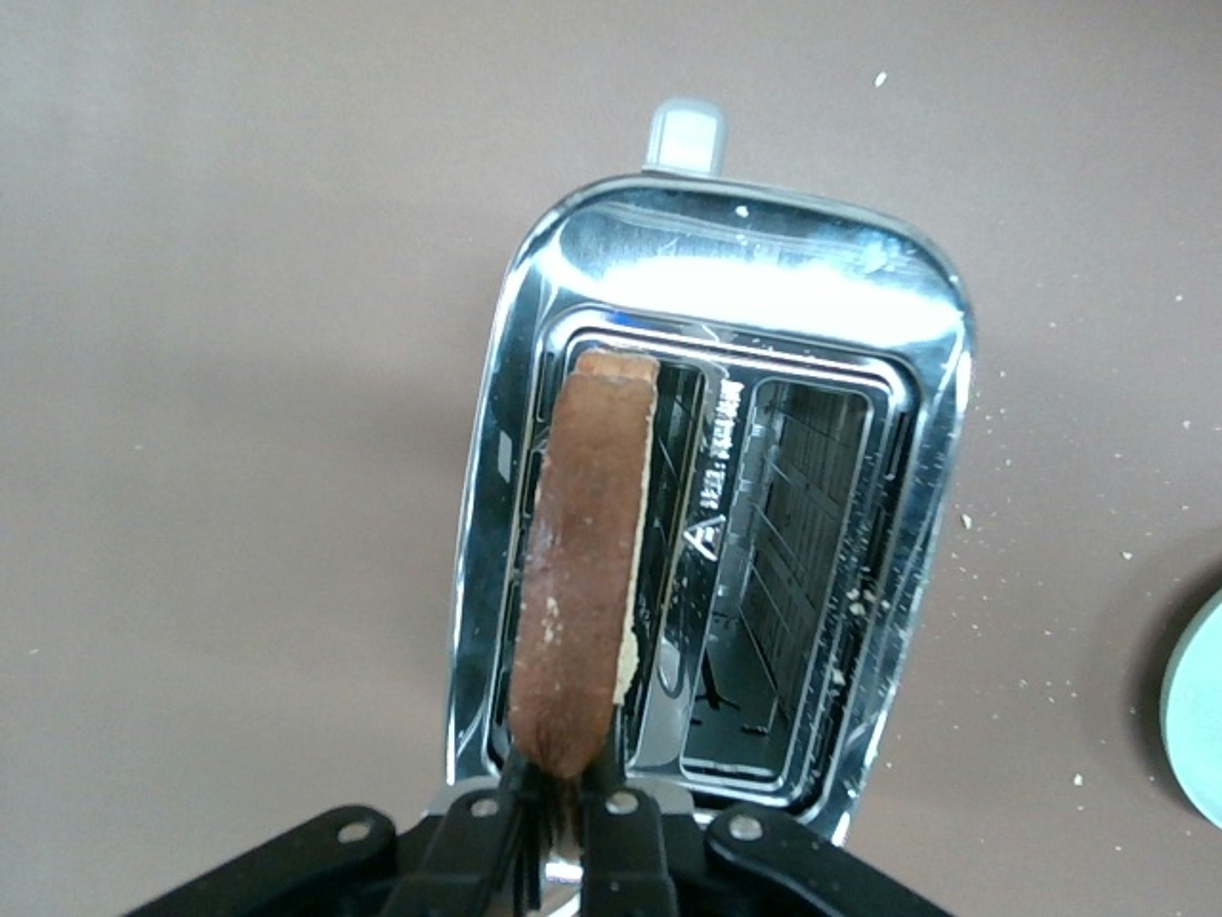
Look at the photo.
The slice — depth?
123 millimeters from the camera.
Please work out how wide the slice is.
Roughly 18 millimeters.
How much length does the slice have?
Estimated 76 millimeters.
